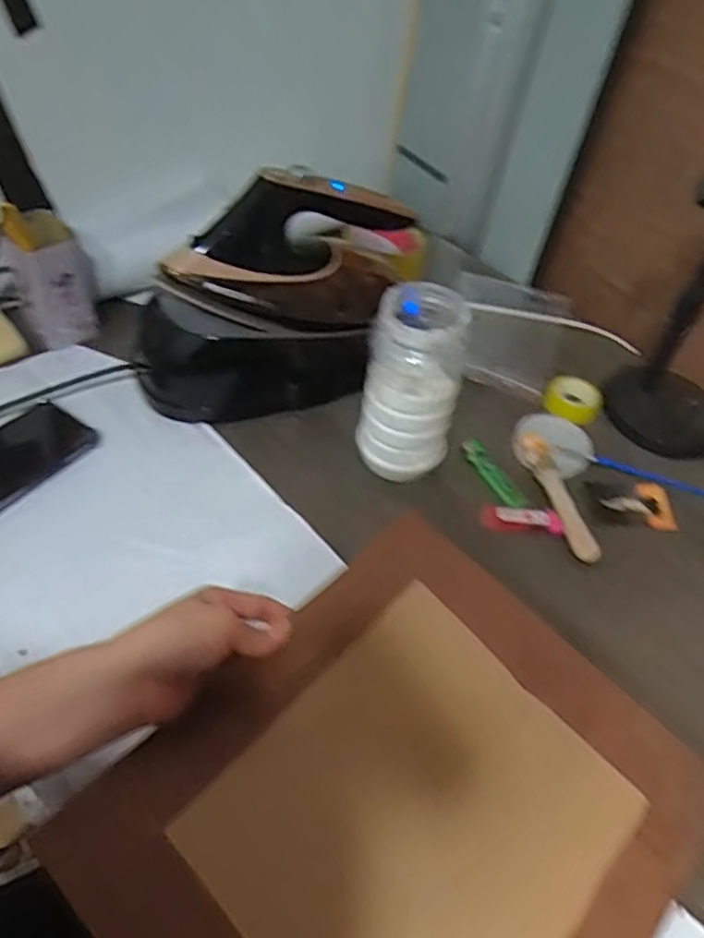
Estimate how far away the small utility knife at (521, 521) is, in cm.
61.1
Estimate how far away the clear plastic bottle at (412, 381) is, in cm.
59.8
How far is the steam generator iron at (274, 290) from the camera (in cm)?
63.1
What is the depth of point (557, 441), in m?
0.66
